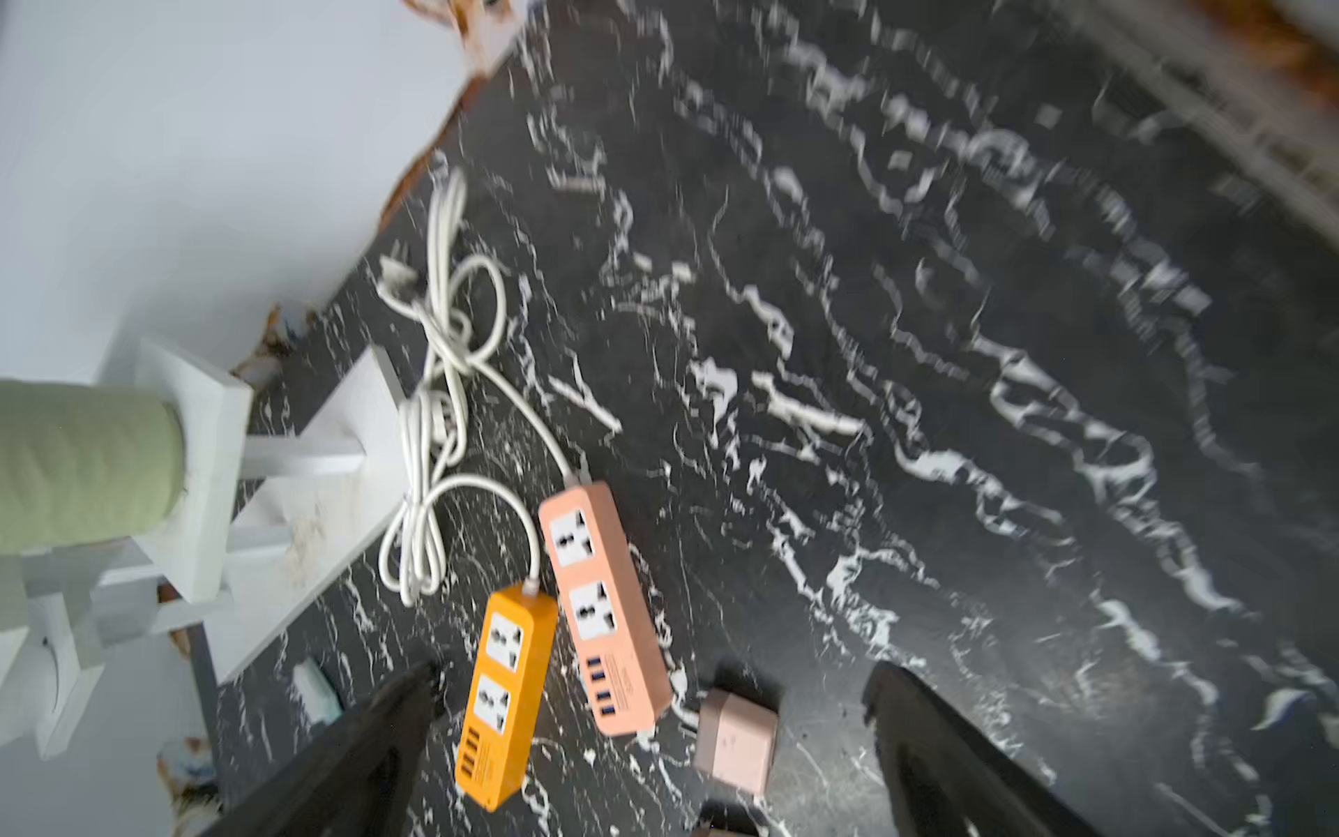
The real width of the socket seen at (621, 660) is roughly 5.6 centimetres.
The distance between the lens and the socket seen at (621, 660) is 31.9 centimetres.
